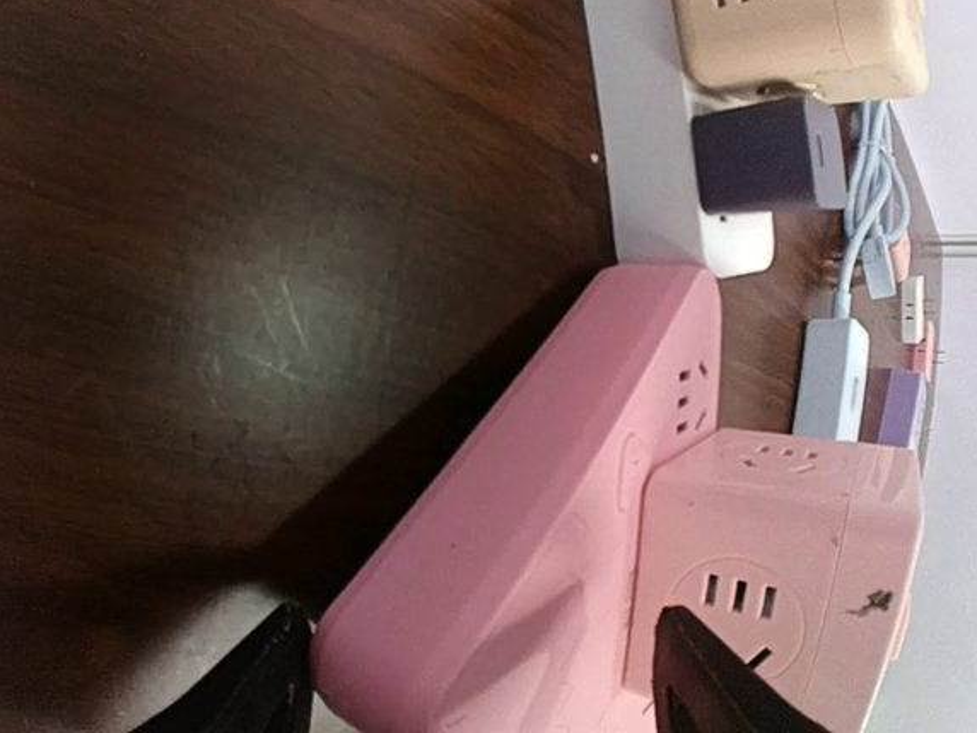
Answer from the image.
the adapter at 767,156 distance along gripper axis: 0.068 m.
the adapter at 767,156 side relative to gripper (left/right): Right.
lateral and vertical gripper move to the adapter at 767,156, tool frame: 0.069 m to the right, 0.077 m up.
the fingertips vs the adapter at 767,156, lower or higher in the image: Lower.
